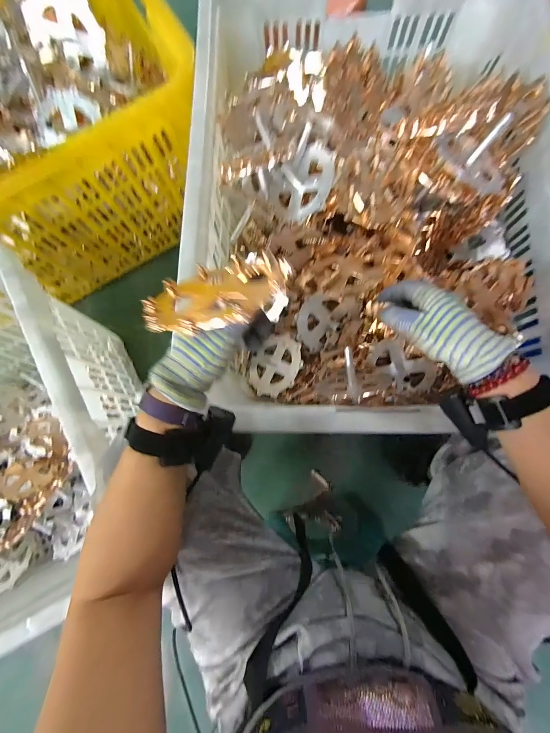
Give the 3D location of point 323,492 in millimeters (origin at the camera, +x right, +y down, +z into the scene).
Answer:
(125, 325, 742)

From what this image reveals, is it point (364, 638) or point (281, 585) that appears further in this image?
point (281, 585)

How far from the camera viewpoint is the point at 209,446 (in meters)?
0.313

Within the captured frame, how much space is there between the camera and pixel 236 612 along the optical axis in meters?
0.364

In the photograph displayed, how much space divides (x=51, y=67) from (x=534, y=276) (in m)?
0.945

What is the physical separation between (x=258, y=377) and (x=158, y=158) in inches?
19.69

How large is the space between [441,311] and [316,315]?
0.284 meters

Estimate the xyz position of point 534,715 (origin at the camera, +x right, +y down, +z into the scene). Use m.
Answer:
(0.571, 0.769, 0.636)

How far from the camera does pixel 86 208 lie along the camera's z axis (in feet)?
1.999

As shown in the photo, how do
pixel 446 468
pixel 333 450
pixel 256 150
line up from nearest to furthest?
pixel 446 468
pixel 256 150
pixel 333 450

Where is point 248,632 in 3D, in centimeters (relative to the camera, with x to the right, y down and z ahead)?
(-3.3, 33.2, 36.0)

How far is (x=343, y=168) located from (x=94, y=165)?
460 mm

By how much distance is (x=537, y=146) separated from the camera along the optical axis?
463 millimetres

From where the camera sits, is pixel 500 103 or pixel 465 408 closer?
pixel 465 408

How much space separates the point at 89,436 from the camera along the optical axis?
15.56 inches

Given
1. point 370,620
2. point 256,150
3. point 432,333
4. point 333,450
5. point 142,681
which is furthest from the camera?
point 333,450

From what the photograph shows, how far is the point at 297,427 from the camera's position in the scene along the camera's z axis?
374 millimetres

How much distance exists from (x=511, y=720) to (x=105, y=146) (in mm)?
1004

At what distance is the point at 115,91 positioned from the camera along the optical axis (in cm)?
60.4

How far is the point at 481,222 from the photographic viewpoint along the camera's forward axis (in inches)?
19.46

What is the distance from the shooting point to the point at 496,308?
477 millimetres

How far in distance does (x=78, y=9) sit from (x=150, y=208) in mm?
327

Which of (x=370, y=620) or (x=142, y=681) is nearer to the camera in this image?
(x=142, y=681)
